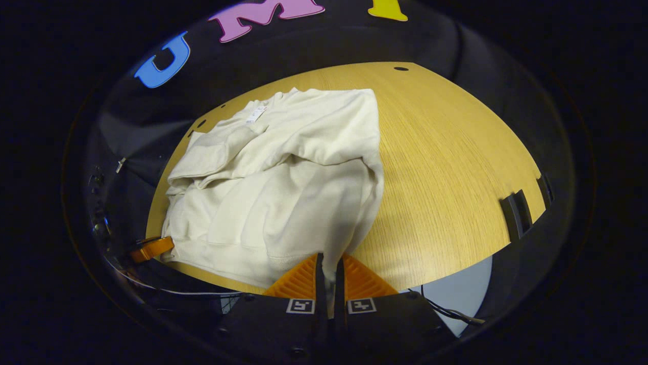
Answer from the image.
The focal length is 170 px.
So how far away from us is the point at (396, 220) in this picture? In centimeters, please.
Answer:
17.0 centimeters
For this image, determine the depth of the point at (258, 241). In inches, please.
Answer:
6.9 inches
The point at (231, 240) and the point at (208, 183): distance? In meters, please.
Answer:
0.152 meters
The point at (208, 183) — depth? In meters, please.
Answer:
0.261 meters
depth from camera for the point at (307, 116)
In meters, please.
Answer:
0.297 meters
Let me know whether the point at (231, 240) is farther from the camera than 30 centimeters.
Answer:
no
